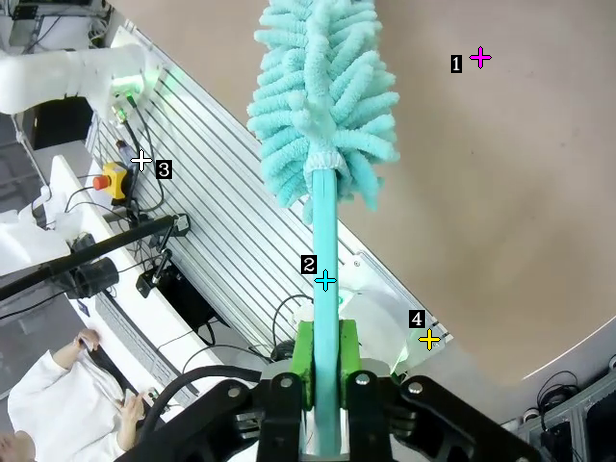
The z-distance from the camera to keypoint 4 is 600 millimeters.
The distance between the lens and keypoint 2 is 126 millimeters.
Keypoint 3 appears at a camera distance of 804 millimeters.
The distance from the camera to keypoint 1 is 303 millimeters.
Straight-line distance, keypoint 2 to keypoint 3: 831 millimeters.
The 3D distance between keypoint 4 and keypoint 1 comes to 485 millimeters.
